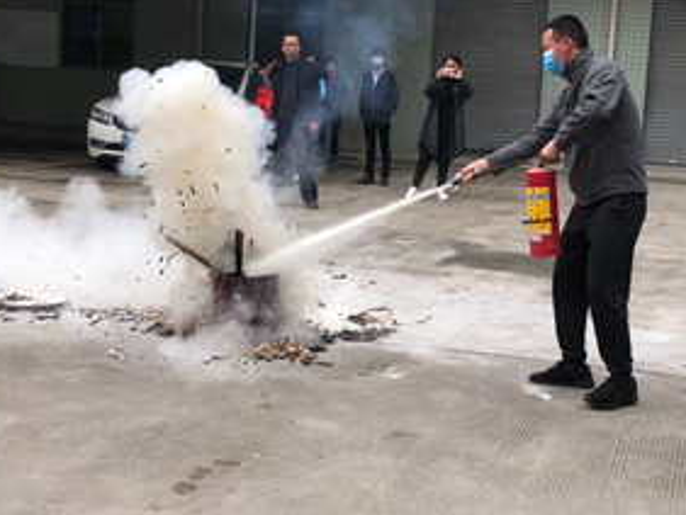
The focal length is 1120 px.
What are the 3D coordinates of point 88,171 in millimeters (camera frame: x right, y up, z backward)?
(-3314, 1132, -14789)

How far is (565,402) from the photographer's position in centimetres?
542

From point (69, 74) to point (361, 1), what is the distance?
5575mm

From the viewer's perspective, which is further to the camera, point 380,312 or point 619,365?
point 380,312

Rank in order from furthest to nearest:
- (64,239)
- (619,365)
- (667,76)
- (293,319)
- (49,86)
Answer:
(49,86) → (667,76) → (64,239) → (293,319) → (619,365)

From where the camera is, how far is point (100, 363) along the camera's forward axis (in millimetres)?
5831

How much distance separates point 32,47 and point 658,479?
17982mm

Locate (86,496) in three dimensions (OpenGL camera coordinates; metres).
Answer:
(-0.92, -0.86, -4.12)

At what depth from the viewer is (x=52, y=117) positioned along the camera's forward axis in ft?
66.7

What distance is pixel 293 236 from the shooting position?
6.58m

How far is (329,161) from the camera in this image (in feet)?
54.9

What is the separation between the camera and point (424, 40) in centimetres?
1802

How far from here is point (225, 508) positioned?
404 centimetres

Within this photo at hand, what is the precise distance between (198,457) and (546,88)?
14146mm

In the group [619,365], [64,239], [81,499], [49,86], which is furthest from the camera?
[49,86]

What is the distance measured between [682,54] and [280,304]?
12.6 metres

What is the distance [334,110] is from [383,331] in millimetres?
7219

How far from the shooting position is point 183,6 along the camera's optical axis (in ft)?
63.7

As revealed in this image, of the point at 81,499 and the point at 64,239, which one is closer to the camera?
the point at 81,499

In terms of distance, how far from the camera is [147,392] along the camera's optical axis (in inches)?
211

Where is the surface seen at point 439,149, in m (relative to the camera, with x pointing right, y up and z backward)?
(1.11, 1.25, -12.89)

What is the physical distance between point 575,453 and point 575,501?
1.78ft

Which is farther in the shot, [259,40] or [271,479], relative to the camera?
[259,40]
